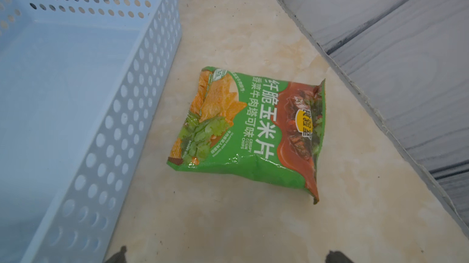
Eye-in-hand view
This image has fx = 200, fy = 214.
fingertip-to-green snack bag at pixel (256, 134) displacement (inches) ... 0.9 right, then 0.6 up, then 3.7 forward
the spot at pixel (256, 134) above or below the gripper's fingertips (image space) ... above
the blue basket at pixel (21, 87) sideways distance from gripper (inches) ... 9.7 left
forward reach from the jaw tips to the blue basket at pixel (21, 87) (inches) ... 6.9
